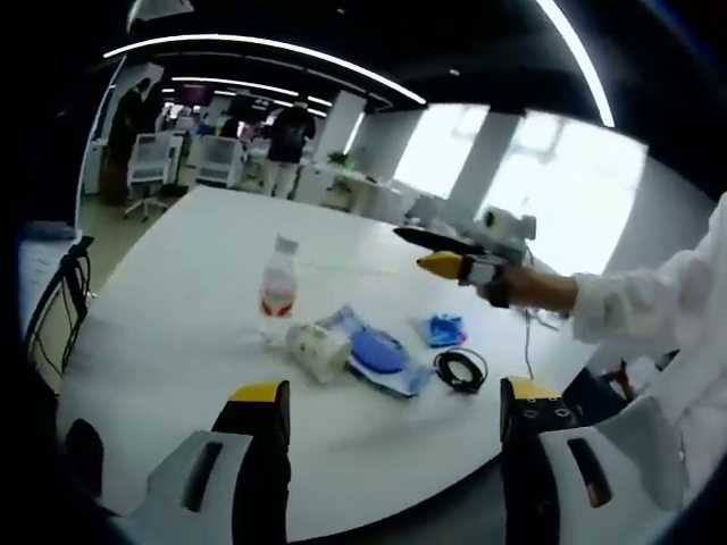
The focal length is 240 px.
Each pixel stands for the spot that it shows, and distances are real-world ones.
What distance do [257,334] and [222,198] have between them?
2.447ft

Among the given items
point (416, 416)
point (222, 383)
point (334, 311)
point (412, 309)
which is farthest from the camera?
point (412, 309)

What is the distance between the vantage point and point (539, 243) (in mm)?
2182

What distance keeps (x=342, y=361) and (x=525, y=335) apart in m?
0.714

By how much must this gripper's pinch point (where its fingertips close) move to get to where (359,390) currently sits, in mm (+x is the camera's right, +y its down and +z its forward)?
(-39, 114, 212)

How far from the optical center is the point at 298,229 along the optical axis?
0.771 metres

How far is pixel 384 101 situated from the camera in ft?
14.547

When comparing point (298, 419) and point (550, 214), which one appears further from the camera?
point (550, 214)

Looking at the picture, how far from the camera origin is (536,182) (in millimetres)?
2188

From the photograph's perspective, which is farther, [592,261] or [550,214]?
[550,214]

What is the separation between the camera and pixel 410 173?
4003mm

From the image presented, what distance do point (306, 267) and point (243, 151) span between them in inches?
105.73

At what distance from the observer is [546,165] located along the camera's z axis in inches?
81.06

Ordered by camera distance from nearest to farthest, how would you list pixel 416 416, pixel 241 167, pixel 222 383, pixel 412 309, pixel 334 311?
pixel 222 383
pixel 416 416
pixel 334 311
pixel 412 309
pixel 241 167

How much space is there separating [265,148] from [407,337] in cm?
357.0

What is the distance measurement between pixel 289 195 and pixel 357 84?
3.306 m

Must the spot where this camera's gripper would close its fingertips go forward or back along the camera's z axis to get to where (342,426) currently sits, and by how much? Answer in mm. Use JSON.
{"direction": "forward", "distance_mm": 146}

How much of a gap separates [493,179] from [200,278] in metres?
3.135

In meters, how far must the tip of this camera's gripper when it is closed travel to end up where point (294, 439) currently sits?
0.202

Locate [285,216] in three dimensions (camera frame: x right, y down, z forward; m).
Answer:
(-0.388, -0.248, 0.839)

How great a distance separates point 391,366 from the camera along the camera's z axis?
39.2cm

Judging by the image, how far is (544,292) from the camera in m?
0.300

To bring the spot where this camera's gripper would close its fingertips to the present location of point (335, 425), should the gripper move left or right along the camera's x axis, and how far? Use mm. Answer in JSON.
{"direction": "left", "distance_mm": 64}

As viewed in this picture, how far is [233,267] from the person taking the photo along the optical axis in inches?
17.75

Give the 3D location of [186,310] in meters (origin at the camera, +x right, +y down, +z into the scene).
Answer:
(-0.336, 0.049, 0.298)

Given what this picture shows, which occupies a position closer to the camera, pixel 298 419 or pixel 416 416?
pixel 298 419

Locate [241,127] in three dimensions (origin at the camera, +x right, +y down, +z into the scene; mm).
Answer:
(-1926, -2026, 2255)
